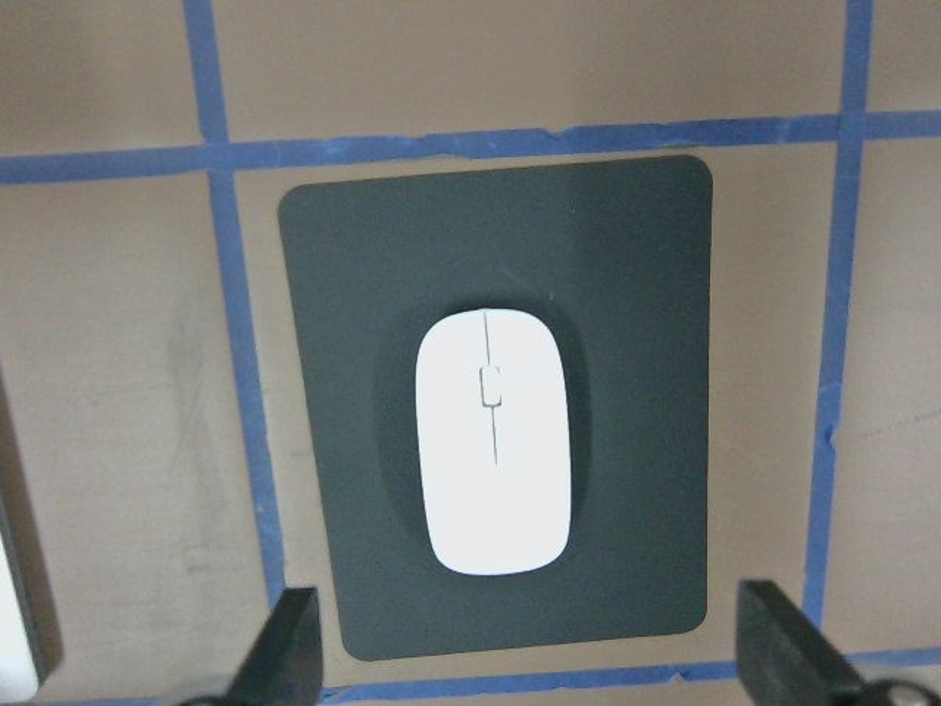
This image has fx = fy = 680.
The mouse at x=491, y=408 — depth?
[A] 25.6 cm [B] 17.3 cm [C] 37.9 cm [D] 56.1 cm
A

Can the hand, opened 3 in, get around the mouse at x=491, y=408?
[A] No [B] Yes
B

